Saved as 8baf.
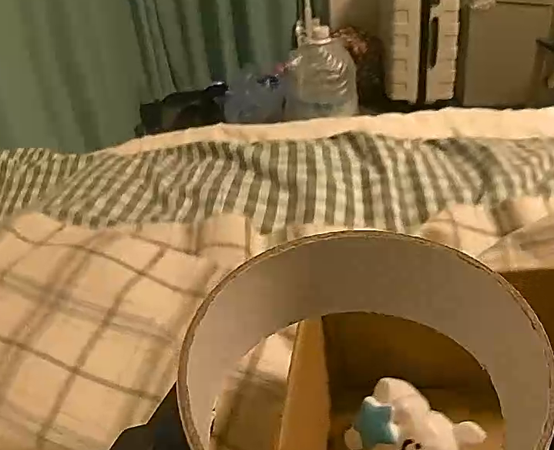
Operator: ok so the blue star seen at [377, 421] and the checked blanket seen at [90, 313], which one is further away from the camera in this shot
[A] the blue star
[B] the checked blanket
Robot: B
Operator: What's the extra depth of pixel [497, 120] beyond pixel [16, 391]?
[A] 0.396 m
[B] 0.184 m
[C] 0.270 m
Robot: A
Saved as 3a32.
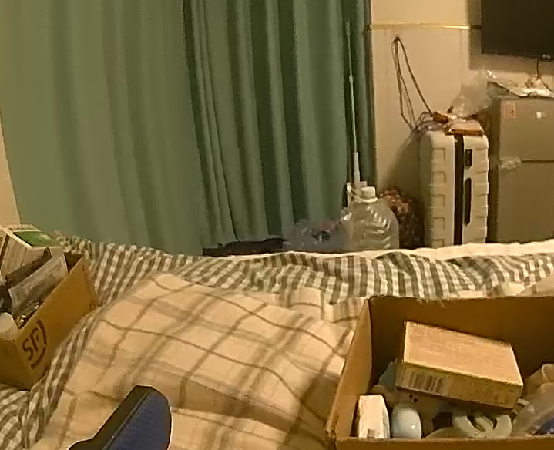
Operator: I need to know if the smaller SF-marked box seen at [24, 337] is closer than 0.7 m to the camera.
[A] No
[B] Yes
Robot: B
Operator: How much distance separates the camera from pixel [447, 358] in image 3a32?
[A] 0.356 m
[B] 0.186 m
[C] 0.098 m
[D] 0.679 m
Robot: A
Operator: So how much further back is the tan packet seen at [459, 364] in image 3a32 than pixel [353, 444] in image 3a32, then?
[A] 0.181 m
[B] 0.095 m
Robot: B
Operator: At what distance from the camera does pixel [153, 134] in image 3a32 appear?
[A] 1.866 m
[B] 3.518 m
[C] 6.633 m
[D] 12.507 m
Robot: A
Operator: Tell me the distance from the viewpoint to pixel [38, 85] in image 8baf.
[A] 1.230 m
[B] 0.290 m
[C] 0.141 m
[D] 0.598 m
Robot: A
